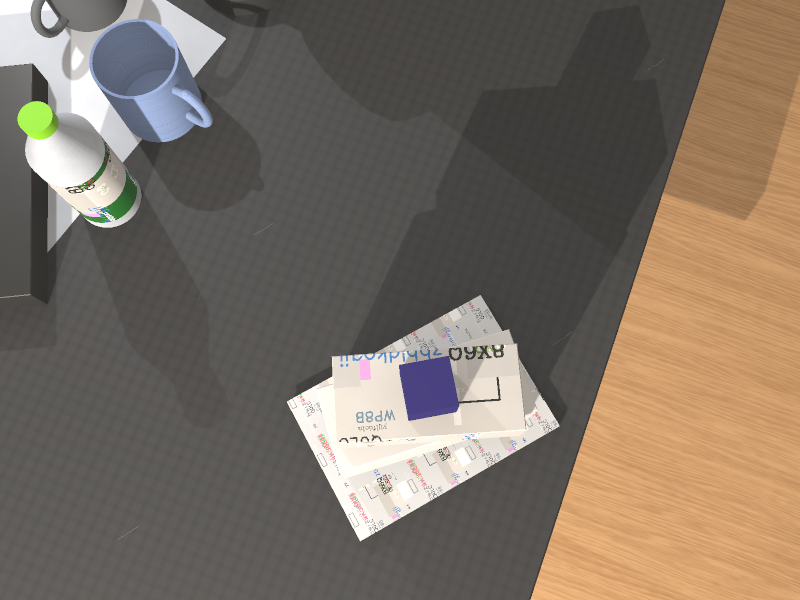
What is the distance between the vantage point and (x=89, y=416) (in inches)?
33.29

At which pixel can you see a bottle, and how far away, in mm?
(79, 165), 767 mm

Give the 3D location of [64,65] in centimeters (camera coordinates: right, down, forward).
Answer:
(-37.6, -26.3, 94.5)

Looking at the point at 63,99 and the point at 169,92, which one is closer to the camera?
the point at 169,92

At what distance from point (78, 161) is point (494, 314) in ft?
1.40

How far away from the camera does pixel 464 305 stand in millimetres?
860

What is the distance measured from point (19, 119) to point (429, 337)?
424mm

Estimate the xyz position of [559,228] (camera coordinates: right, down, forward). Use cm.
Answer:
(16.8, -7.5, 89.0)

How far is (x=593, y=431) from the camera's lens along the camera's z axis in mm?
1552

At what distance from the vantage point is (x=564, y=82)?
933 mm

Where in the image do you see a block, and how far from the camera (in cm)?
[428,388], 65.8 cm

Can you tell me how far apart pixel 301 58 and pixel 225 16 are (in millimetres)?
103

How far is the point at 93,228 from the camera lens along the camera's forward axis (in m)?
0.90

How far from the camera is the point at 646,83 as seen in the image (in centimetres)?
93.2

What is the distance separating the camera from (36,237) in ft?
2.83

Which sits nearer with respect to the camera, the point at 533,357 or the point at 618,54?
the point at 533,357

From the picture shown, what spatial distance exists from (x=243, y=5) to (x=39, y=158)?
30.9 cm

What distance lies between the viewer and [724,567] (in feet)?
4.88
